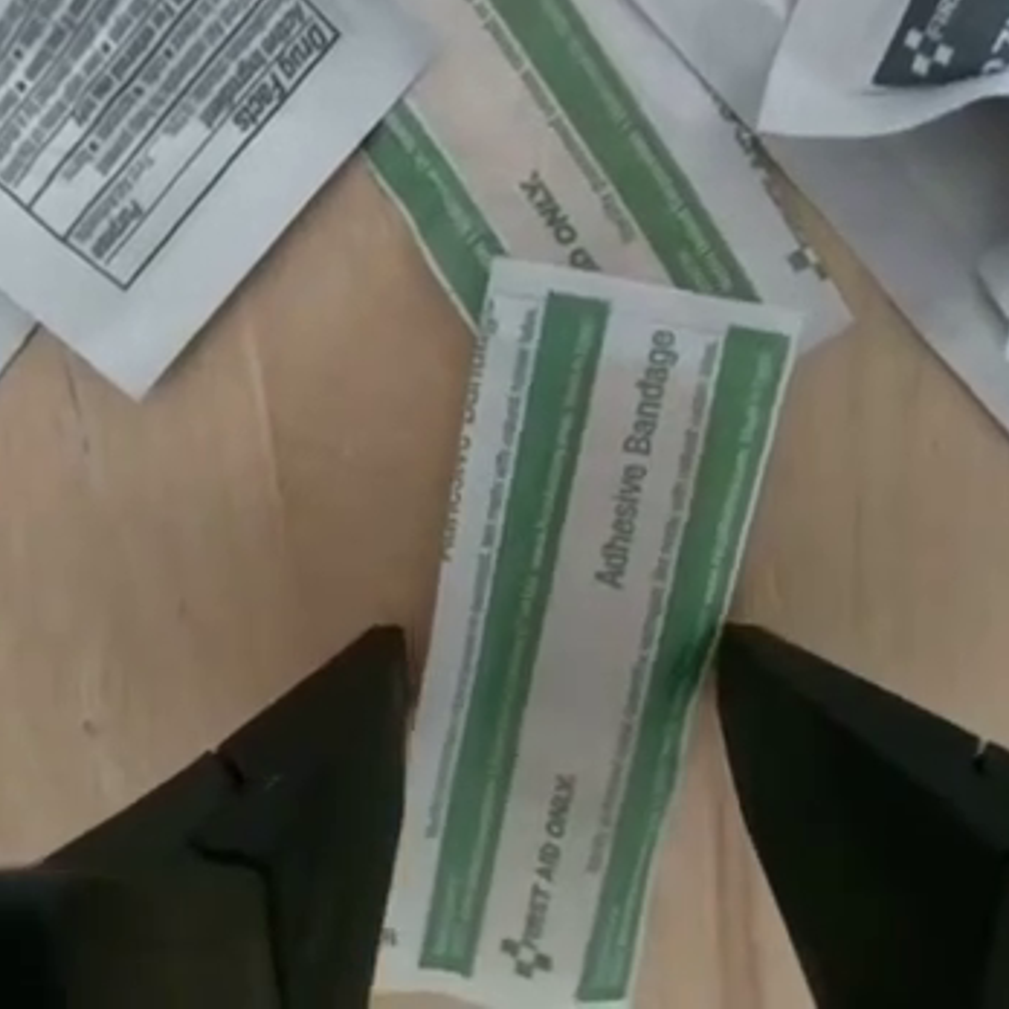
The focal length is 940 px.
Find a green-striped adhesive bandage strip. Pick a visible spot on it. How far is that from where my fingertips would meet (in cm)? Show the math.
Where the fingertips would meet: at (555, 660), depth ≈ 11.0 cm
Green-striped adhesive bandage strip: at (587, 619), depth ≈ 9.6 cm
Forward = object depth - fingertip depth = 9.6 - 11.0 = -1.4 cm
Right of the fingertips ≈ 0.2 cm
Down from the fingertips ≈ -0.6 cm
Distance = √(forward² + right² + down²) = √((-1.4)² + 0.2² + (-0.6)²) = 1.5 cm
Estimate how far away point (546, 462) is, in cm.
9.1
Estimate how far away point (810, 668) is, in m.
0.092
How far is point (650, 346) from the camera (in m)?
0.088
